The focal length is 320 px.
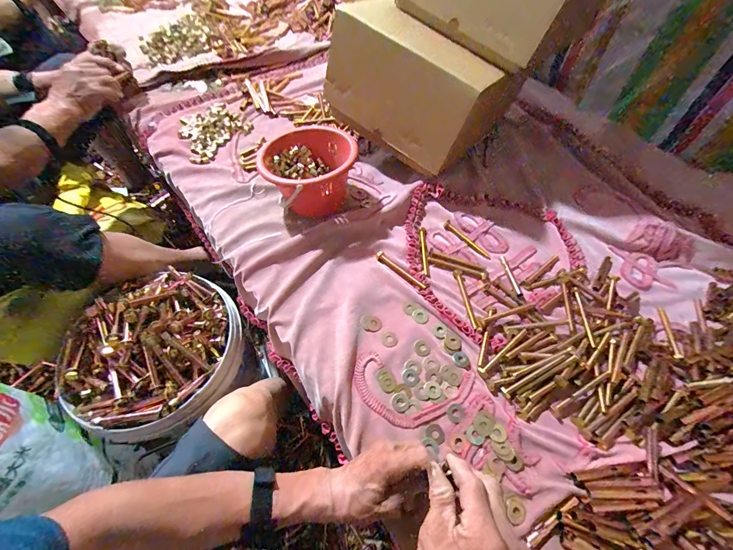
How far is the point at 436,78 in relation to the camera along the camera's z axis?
0.603 metres

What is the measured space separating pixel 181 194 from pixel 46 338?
1.449ft

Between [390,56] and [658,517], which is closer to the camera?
[658,517]

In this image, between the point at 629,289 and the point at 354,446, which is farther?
the point at 629,289

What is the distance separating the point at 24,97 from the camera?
70.2cm

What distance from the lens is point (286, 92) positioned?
34.68 inches

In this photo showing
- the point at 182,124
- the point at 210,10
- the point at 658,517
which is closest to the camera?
the point at 658,517

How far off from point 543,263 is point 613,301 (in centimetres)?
12.3

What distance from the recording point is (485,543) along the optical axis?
0.254 metres

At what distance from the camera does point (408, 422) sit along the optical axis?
44.6cm

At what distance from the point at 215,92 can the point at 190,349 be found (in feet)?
2.139

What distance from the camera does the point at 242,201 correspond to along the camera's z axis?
0.647 metres

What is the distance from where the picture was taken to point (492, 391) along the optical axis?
0.470m

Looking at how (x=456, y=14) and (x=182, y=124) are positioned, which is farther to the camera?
(x=182, y=124)

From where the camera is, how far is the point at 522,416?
0.457 m

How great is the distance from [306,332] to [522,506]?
0.363 meters

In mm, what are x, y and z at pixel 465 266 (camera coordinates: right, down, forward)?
(180, -16, 588)

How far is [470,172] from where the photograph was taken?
2.163 feet

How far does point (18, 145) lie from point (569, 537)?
98.2 cm

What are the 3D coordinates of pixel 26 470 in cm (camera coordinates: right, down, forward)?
(-51.0, 29.4, 48.6)

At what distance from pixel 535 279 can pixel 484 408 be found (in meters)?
0.257

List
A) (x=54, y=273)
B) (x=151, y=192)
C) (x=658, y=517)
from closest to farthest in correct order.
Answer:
(x=658, y=517), (x=54, y=273), (x=151, y=192)

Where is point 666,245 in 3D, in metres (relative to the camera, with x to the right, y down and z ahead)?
(0.563, -0.056, 0.607)
